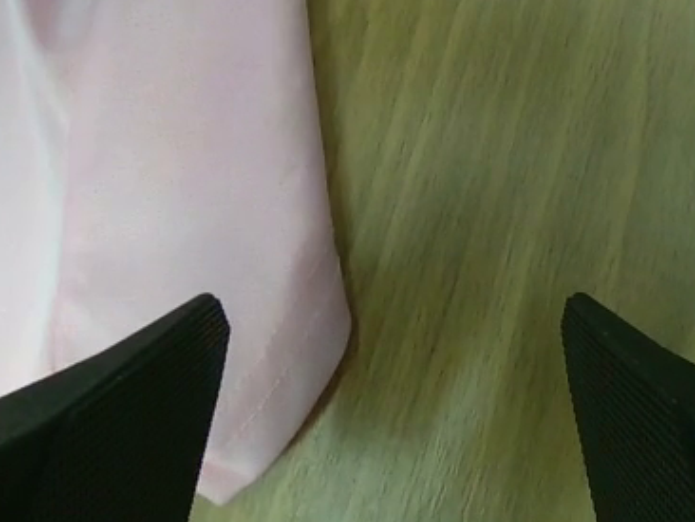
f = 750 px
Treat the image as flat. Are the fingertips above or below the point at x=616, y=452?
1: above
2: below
1
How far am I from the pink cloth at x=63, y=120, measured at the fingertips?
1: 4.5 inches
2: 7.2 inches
1
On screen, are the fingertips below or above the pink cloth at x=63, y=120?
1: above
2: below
2
